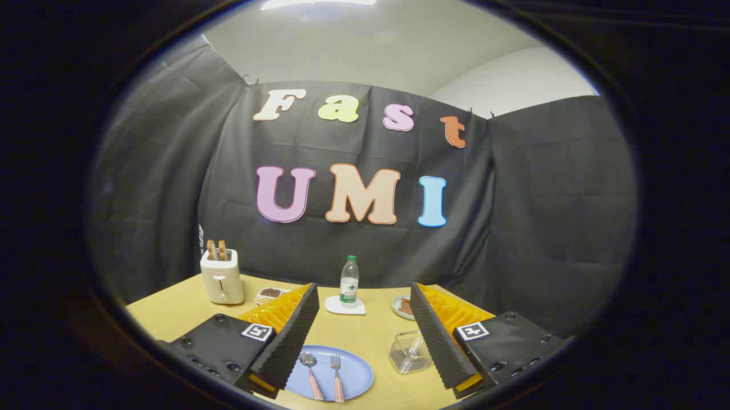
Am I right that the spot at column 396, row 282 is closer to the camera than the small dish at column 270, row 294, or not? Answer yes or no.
no

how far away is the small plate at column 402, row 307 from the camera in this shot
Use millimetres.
584

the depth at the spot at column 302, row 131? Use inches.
34

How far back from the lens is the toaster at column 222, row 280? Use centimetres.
39

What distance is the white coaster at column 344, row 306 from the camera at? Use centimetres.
57

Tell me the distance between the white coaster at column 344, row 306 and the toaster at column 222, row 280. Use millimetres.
419

